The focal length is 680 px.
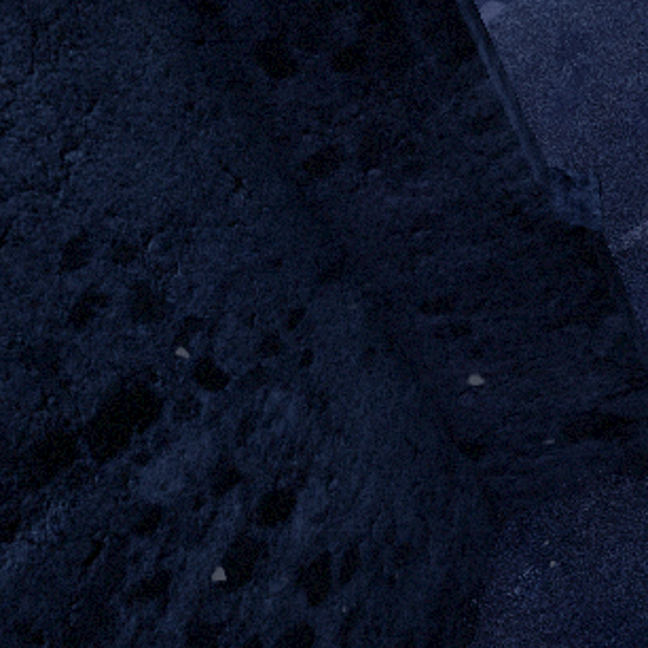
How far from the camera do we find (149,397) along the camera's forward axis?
262 cm

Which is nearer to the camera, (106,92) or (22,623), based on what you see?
(22,623)

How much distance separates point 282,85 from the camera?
2.99 metres

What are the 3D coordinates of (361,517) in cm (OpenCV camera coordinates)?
(21, 93, 343)

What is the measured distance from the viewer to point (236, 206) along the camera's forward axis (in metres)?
2.99

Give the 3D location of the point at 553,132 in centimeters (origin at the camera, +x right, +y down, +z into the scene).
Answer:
(310, -259, 855)

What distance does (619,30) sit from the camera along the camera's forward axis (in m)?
10.8

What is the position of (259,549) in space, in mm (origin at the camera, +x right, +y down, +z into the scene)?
(-224, 894, 2939)

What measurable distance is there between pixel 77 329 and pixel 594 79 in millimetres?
9432

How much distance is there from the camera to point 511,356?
372 centimetres

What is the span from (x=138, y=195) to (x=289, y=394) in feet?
3.49

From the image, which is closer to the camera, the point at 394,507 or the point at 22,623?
the point at 22,623

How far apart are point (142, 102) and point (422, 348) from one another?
1.93 meters

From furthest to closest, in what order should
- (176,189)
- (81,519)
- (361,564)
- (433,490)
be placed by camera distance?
(433,490) > (361,564) > (176,189) > (81,519)

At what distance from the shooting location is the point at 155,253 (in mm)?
2678

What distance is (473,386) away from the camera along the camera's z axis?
3.92 meters

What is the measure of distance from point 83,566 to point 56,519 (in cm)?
18

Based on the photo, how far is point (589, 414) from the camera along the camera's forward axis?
388cm

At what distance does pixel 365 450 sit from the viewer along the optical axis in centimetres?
351

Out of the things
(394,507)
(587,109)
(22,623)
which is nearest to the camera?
(22,623)

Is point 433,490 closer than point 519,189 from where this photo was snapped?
No

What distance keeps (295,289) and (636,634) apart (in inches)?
109

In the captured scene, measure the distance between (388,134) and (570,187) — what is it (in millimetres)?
1096
